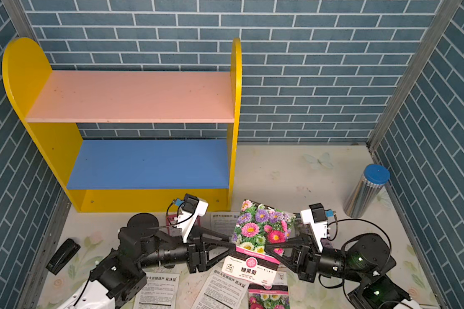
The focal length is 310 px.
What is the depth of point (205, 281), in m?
0.879
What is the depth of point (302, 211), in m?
0.616
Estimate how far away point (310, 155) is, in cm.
120.8
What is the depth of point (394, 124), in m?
1.148
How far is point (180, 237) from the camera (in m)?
0.629
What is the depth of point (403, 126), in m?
1.083
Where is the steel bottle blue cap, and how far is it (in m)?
(368, 186), 0.901 m
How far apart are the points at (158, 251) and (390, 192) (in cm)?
94.9
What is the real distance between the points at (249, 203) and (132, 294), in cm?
28.5
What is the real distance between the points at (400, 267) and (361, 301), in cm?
43.6
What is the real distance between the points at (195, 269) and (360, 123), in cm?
93.9
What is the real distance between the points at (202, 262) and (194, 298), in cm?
30.7
